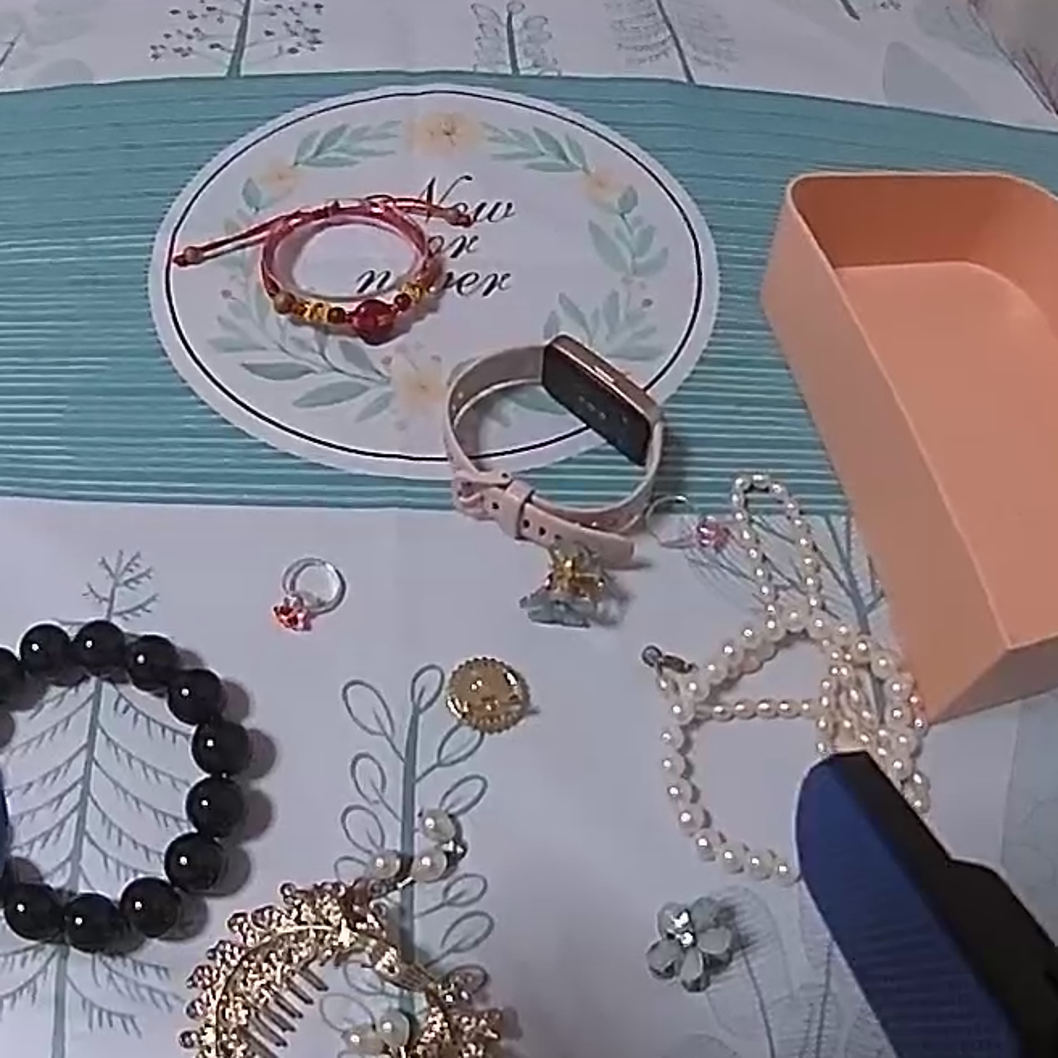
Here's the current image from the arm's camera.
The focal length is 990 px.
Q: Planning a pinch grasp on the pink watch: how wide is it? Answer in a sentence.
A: The pink watch is approximately 6.8 cm in width.
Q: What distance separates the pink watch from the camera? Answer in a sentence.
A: The camera is separated from the pink watch by 29.7 cm.
